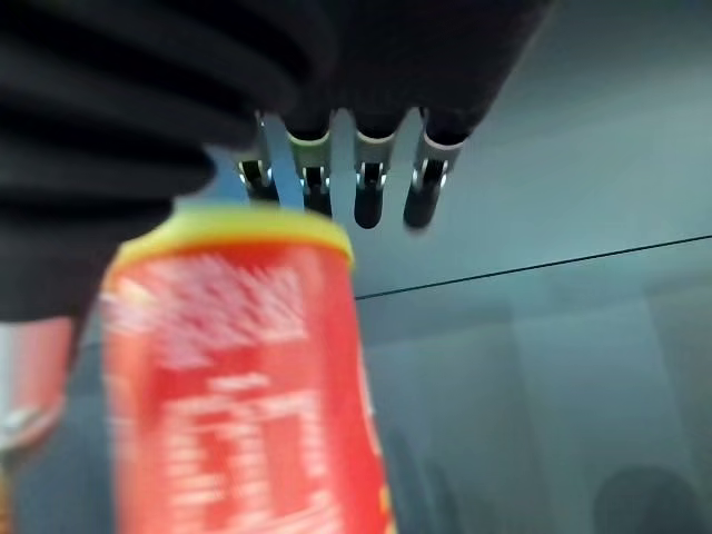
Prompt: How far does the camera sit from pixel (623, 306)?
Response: 270 mm.

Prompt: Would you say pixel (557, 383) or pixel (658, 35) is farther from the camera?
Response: Pixel (658, 35).

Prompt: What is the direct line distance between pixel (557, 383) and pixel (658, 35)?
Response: 331 mm.

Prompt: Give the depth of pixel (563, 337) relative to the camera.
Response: 272 mm.

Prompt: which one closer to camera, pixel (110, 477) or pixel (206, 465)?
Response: Pixel (206, 465).

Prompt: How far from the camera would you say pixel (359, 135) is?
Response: 112 mm.

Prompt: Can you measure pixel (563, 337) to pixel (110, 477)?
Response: 384 mm.

